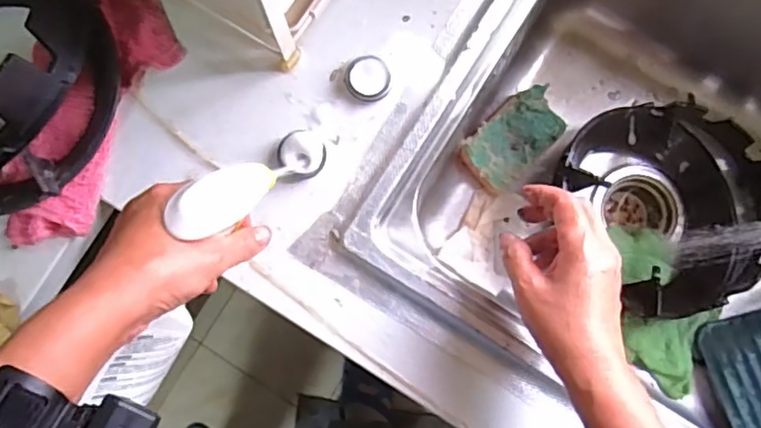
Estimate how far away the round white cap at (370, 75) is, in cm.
53.2
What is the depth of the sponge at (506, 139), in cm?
69.6
